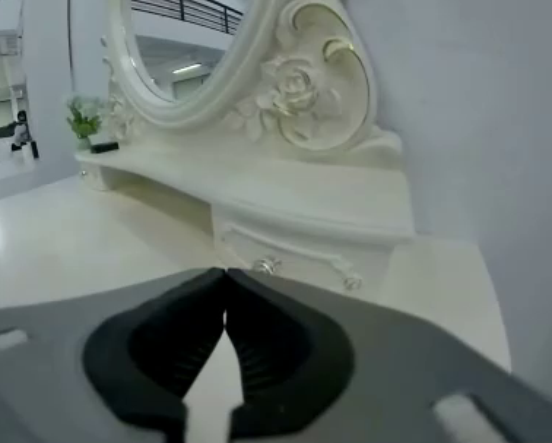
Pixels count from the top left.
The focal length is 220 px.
Question: How far away from the viewer does the spot at pixel (x=373, y=190) sit?
Answer: 22.4 cm

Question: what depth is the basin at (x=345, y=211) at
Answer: no basin visible

Question: Give a pixel on a small drawer, and its distance along the optical axis in centimetres.
Answer: (x=301, y=250), 21.4 cm

Question: Which is nearer to the camera, would you say: the spot at pixel (x=358, y=160) or the spot at pixel (x=374, y=287)?
Answer: the spot at pixel (x=374, y=287)

